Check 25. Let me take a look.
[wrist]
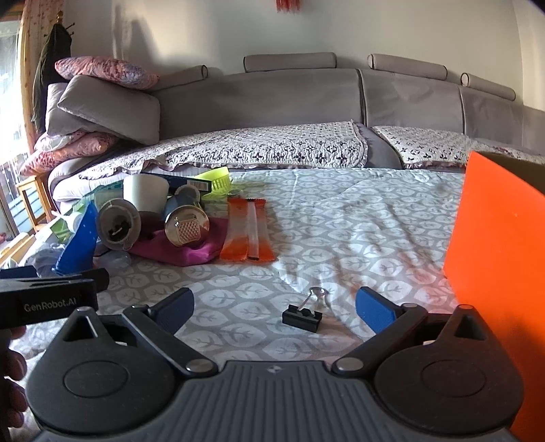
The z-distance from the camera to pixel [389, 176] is 11.3 inches.
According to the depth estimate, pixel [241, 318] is 5.0 inches from the camera.
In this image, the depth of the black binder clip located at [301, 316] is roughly 4.7 inches.
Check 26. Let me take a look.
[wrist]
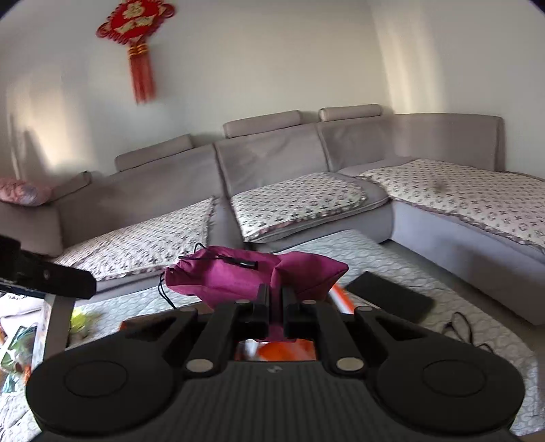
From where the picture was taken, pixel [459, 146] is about 37.0 inches away.
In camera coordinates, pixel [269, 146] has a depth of 48.3 inches.
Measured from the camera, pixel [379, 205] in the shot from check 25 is 8.8 inches away.
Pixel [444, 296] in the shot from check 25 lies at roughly 4.8 inches from the camera.
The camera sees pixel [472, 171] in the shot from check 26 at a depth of 31.4 inches.
